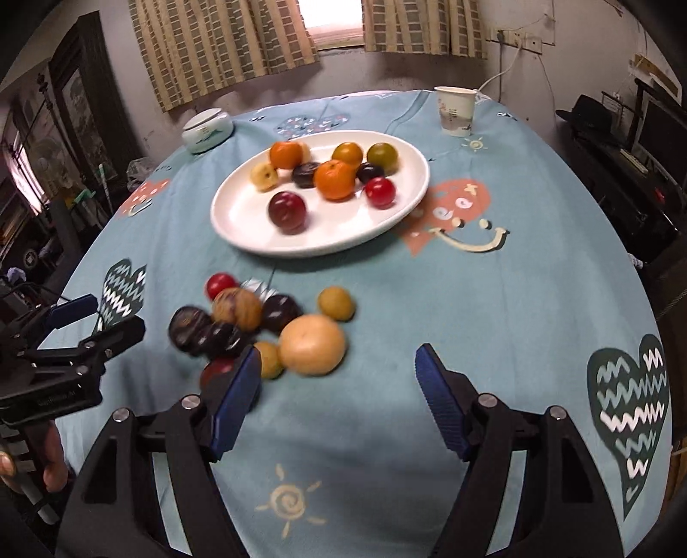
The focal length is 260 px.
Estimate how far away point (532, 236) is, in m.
0.21
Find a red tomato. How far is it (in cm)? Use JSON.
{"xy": [220, 281], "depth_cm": 21.5}
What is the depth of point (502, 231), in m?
0.23
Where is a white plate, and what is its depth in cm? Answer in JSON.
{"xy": [342, 225], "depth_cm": 26.0}
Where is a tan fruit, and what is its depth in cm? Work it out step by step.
Position in the image: (311, 344)
Edges: (278, 345), (346, 345)
Apparent span = 346 - 278 = 68 px
Actual span ≈ 4.5 cm
Distance = focal length * actual span / apparent span = 260 * 4.5 / 68 = 17.2 cm
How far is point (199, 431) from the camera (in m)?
0.06
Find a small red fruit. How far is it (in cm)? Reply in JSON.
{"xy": [380, 190], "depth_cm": 25.0}
